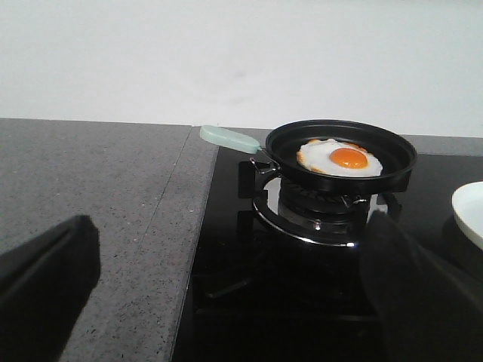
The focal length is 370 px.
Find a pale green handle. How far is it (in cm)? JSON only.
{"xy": [219, 136], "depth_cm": 37.0}
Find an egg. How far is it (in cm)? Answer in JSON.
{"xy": [333, 157], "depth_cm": 42.3}
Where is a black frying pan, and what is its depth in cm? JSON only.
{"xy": [396, 154], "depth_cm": 43.7}
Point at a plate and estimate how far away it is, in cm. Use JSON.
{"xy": [466, 200], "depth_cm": 46.5}
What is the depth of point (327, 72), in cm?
67.4
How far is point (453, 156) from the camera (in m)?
0.623
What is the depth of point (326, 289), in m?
0.339
